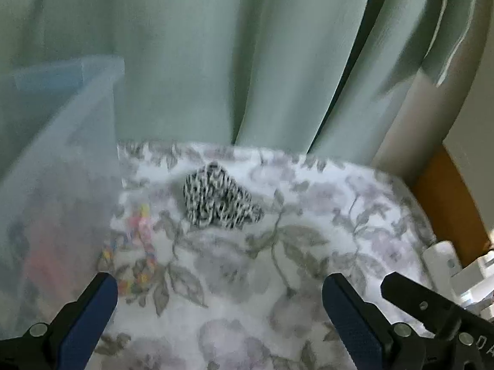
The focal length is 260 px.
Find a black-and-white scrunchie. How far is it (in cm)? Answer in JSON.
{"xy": [213, 197], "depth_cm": 27.6}
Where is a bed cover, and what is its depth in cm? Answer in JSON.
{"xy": [220, 357], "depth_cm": 19.3}
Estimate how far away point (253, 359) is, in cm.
19.3
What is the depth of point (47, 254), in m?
0.14
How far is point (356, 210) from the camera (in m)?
0.32
